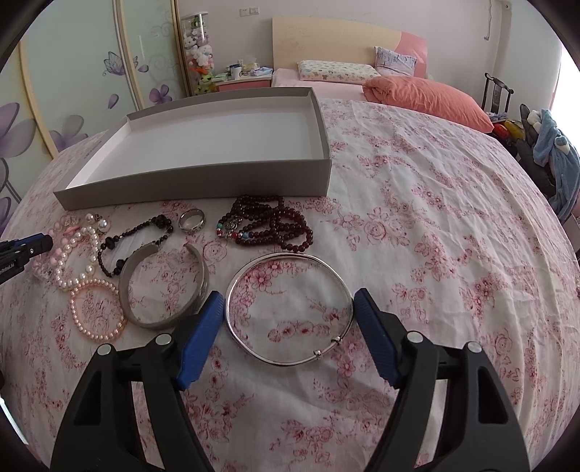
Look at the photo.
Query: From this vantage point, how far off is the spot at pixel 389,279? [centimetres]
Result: about 13.0 cm
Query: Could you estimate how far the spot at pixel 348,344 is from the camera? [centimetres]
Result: about 10.7 cm
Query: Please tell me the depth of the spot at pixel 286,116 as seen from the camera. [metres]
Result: about 0.272 m
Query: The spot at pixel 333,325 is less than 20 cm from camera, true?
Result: yep
